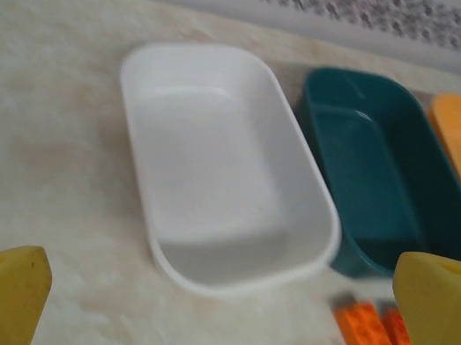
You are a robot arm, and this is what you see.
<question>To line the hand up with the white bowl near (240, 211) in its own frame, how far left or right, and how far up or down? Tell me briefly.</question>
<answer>It's 18 millimeters to the right and 145 millimeters down.</answer>
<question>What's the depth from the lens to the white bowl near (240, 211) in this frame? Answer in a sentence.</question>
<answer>From the look of it, the white bowl is 347 millimeters from the camera.</answer>
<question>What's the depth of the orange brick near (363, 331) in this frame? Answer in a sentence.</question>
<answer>From the look of it, the orange brick near (363, 331) is 301 millimeters from the camera.</answer>
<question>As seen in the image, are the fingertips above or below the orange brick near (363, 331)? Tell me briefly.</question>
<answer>In the image, the fingertips are above the orange brick near (363, 331).</answer>
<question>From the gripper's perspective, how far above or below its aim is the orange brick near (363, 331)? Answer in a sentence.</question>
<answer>In end-effector coordinates, the vertical delta from the gripper's pointing axis to the orange brick near (363, 331) is 211 millimeters down.</answer>
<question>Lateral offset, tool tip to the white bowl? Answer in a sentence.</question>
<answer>Measured left/right from the fingertips, the white bowl sits 18 millimeters to the right.</answer>
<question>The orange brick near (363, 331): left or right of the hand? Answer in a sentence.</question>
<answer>With the gripper as reference, the orange brick near (363, 331) sits to the right.</answer>
